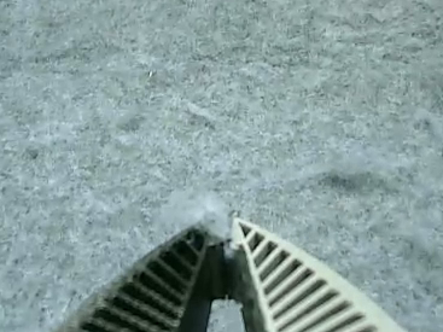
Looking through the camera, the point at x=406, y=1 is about 19.3 centimetres away.
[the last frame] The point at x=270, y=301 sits 9.8 centimetres from the camera.
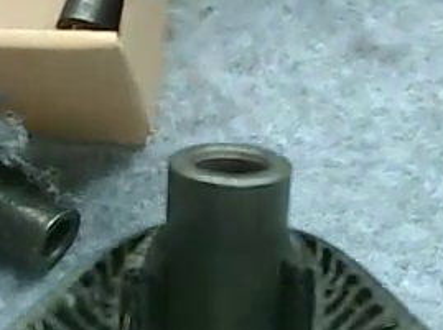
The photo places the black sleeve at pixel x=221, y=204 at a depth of 10.4 centimetres.
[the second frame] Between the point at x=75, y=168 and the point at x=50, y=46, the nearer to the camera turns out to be the point at x=50, y=46.
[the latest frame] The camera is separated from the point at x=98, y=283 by 10.9 centimetres.
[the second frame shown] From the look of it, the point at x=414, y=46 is 22.0 centimetres from the camera.
